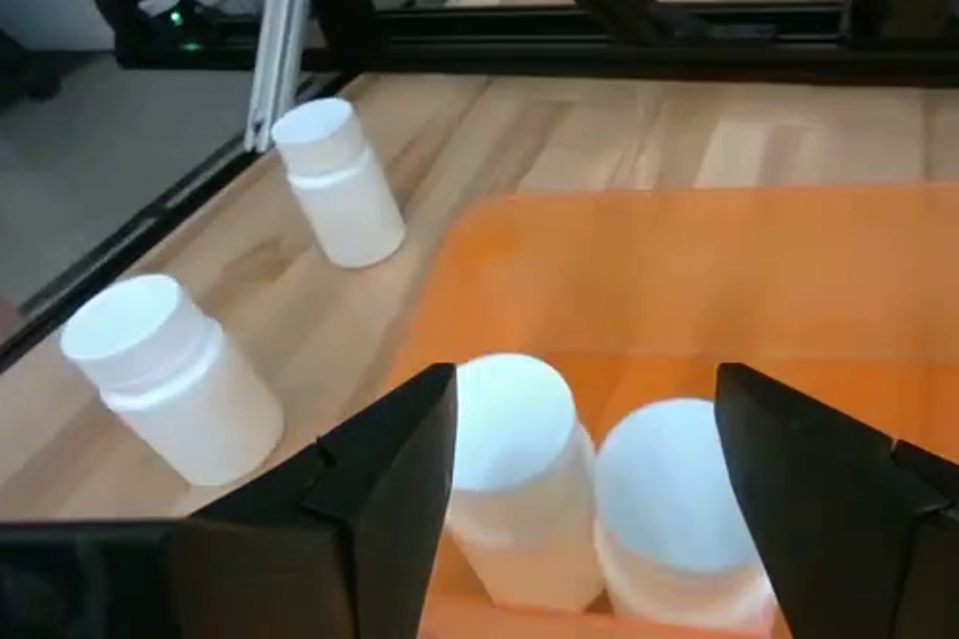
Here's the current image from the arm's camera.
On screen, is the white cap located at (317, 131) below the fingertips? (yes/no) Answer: No.
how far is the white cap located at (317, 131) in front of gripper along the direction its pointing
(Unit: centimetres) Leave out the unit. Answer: 17
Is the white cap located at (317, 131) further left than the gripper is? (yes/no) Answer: Yes.
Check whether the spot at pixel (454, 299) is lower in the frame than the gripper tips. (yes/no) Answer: No.
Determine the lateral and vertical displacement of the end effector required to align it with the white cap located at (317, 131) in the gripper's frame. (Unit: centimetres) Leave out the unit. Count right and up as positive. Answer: [-10, 3]
